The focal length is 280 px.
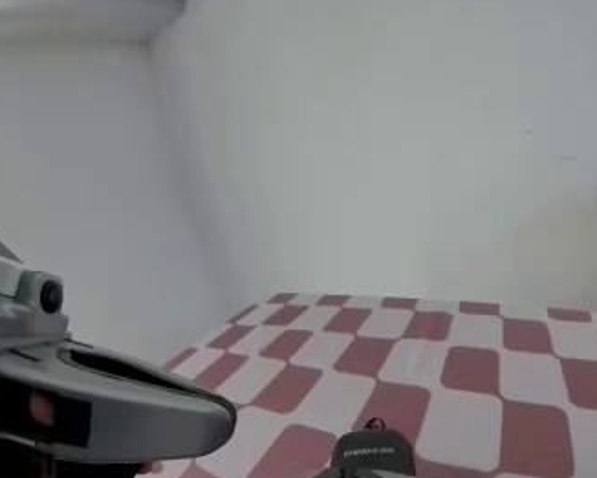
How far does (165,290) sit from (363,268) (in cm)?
98.6

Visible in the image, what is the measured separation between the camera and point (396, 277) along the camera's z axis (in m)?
1.025

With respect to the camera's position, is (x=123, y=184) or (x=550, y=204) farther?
(x=123, y=184)

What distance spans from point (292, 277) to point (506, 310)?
1.029 meters

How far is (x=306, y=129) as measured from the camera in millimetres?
1082

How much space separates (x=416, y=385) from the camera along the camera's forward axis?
24.8 cm

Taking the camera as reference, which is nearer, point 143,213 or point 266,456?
point 266,456

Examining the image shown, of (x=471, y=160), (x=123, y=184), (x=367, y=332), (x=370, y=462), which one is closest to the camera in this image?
(x=370, y=462)

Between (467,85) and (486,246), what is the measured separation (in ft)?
1.703

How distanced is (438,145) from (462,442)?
0.893 meters

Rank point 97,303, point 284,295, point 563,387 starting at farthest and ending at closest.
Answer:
point 97,303
point 284,295
point 563,387

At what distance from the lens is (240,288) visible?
152.4 cm

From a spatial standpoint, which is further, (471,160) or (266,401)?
(471,160)

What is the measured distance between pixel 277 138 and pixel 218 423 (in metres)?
1.162

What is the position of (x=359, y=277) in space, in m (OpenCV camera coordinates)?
(0.249, 0.151, 1.114)

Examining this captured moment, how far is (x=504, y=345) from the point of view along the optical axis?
269 mm

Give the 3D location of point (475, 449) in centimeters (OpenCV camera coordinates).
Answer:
(14.3, 16.4, 15.1)

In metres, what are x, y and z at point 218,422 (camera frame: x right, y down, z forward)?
(-0.039, 0.079, 0.105)

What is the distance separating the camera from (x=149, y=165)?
1.401m

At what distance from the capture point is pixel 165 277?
4.540 feet

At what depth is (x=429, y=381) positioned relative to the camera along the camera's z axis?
24.8cm

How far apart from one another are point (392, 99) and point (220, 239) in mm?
1028

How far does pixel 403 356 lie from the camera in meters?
0.306
